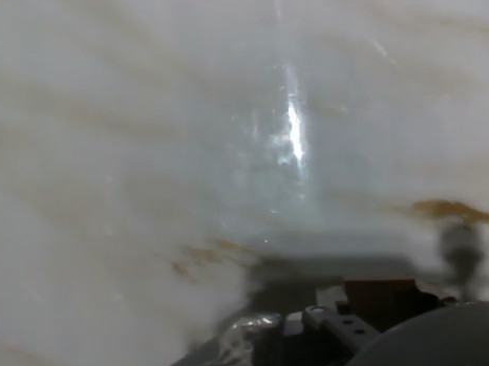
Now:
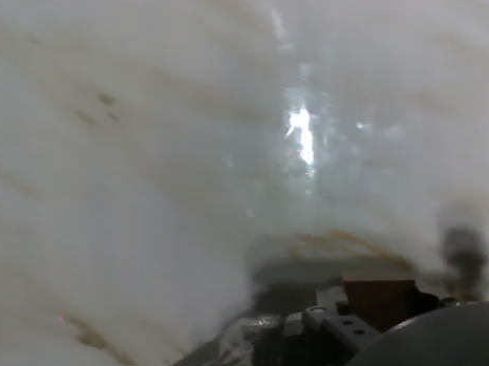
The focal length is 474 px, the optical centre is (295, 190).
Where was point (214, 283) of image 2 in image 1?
[110, 305]
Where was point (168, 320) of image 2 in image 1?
[64, 346]
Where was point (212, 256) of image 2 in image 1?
[106, 276]
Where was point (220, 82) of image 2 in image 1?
[104, 96]
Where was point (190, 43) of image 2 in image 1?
[69, 58]
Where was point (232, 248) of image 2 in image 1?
[126, 266]
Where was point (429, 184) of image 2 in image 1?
[326, 187]
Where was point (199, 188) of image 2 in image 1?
[88, 207]
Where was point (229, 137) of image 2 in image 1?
[116, 153]
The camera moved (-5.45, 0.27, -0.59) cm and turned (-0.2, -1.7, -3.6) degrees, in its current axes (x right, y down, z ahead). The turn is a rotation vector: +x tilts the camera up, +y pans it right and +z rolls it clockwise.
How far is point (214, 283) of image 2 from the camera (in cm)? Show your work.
Same point in image 1: (110, 305)
Lens distortion: small
With the camera's turn undone = (110, 305) rotated by (0.2, 1.7, 3.6) degrees = (119, 291)
Shift in x = 119 - 214 = -95 px
Pixels from centre = 119 - 295 = -176 px
Depth = (focal length * move right - pixels from centre * move ahead) / shift = (474 * (-5.45) - (-176) * (-0.59)) / (-95) = (-2583.3 - 103.84) / (-95) = -2687.14 / (-95) = 28.3 cm
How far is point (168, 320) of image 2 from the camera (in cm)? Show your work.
Same point in image 1: (64, 346)
Lens distortion: small
With the camera's turn undone = (64, 346) rotated by (0.2, 1.7, 3.6) degrees = (72, 328)
Shift in x = 72 - 168 = -96 px
Pixels from centre = 72 - 295 = -223 px
Depth = (focal length * move right - pixels from centre * move ahead) / shift = (474 * (-5.45) - (-223) * (-0.59)) / (-96) = (-2583.3 - 131.57) / (-96) = -2714.87 / (-96) = 28.3 cm
